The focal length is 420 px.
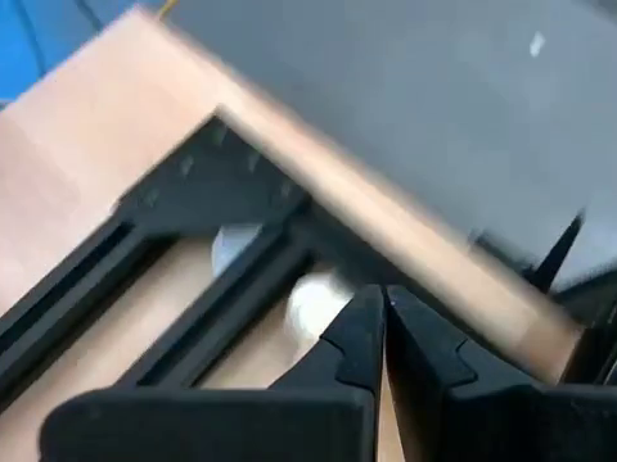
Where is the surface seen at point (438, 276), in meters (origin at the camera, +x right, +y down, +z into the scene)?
(0.055, 0.019, 0.171)

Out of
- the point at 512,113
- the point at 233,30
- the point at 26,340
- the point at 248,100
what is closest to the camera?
the point at 26,340

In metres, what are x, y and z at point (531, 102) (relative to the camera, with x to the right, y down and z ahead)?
(0.669, -0.389, 1.190)

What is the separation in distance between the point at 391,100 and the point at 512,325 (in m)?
1.194

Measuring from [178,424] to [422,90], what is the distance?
4.427 ft

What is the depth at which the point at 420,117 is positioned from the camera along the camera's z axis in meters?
1.224

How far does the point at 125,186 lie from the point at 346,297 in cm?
12.4

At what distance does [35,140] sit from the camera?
0.751 ft

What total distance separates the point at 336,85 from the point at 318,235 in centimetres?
123.0

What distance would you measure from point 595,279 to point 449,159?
1.091 m

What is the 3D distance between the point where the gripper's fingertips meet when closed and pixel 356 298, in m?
0.016

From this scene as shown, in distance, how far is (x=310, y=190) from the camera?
17.3 centimetres

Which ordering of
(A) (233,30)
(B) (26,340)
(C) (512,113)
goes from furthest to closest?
(A) (233,30) → (C) (512,113) → (B) (26,340)

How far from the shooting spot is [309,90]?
1311 mm

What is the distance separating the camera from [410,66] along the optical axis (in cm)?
129.5

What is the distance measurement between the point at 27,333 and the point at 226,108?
131 mm

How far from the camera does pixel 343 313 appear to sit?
87mm

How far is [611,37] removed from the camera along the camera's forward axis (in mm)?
1231

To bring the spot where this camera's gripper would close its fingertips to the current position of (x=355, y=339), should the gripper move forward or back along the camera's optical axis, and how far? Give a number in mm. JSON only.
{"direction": "back", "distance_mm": 35}

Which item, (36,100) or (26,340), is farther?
(36,100)

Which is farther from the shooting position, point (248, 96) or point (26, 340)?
point (248, 96)

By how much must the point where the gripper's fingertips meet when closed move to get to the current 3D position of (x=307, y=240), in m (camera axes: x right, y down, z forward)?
(-0.020, -0.016, 0.059)

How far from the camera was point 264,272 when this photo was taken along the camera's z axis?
0.545 ft

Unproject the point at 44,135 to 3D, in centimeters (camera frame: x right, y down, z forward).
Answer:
(-13.7, -5.0, 23.0)

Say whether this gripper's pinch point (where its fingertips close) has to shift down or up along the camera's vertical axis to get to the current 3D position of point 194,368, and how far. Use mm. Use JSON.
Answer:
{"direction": "down", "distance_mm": 31}

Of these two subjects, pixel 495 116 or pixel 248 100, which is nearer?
pixel 248 100

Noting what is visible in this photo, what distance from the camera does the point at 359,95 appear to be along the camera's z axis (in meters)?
1.281
